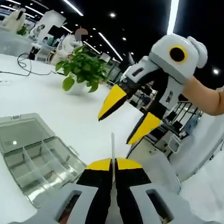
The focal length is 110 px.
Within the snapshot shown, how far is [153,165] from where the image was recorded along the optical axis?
0.869ft

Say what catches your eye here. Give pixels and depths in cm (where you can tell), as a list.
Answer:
- box [40,164]: 18.9 cm
- thin clear divider [112,144]

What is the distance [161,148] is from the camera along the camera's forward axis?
2791mm

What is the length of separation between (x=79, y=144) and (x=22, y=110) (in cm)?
24.9

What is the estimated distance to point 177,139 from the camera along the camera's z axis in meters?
2.14

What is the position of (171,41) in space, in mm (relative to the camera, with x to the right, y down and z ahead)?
(81, -96, 104)

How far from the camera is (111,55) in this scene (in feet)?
17.58

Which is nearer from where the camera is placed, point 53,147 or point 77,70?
point 53,147

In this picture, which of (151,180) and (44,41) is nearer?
(151,180)

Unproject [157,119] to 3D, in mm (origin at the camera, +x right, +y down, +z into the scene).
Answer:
(58, 10, 124)

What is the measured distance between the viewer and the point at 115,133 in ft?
1.86

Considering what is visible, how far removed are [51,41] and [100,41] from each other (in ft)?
9.73

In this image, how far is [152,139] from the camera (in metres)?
2.96

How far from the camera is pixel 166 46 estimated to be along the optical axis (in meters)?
0.12

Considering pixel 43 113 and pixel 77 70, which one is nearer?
pixel 43 113

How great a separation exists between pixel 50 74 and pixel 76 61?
1.195 ft

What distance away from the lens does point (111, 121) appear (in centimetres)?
67.9

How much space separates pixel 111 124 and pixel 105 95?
26.62 inches
